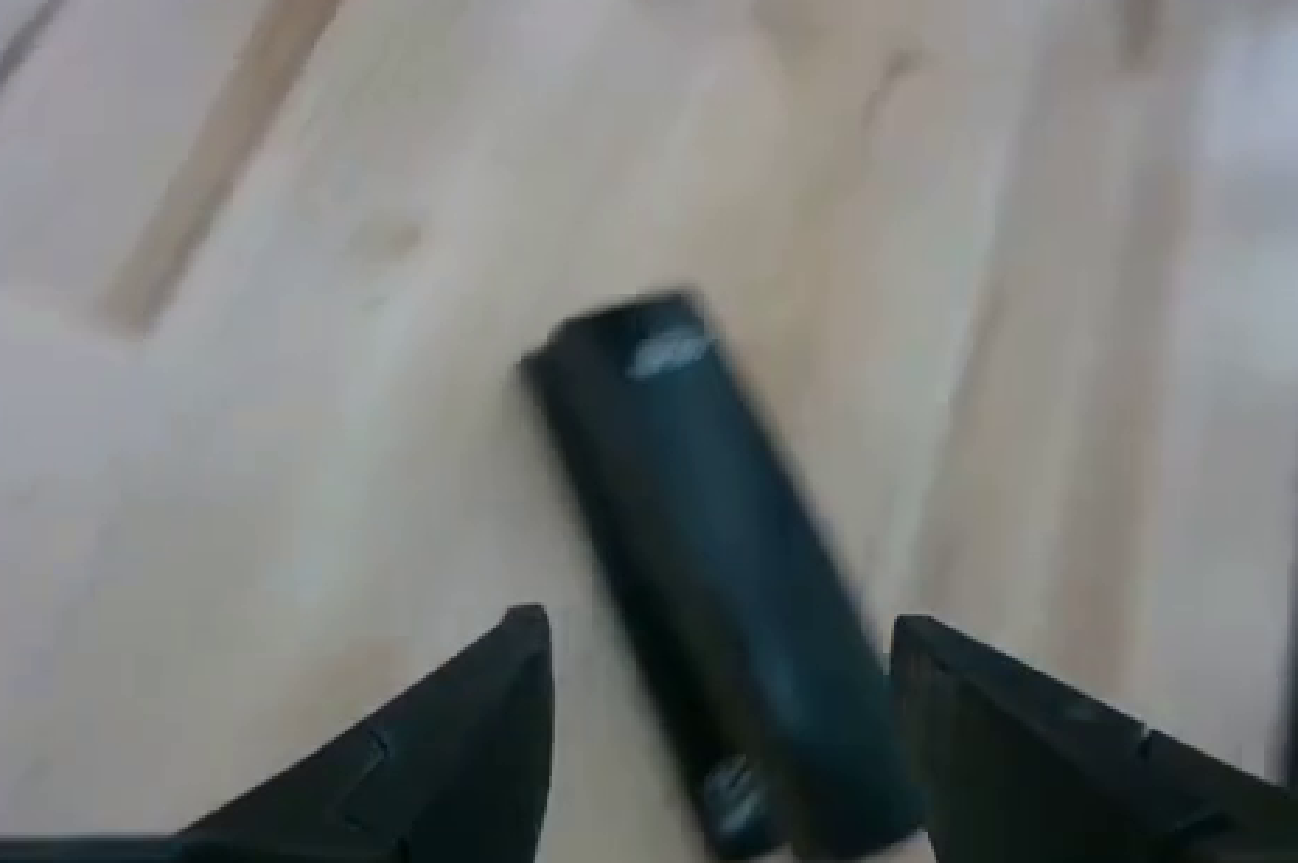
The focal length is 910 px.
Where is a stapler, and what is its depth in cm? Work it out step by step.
Pixel: (705, 587)
Endpoints: (620, 307), (834, 861)
Apparent size = √((834 - 620)² + (861 - 307)²) = 594 px
True size ≈ 10.3 cm
Depth = focal length × true size / apparent size = 910 × 10.3 / 594 = 15.8 cm
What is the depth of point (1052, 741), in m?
0.07
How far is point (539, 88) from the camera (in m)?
0.21
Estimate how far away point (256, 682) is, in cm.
16.5
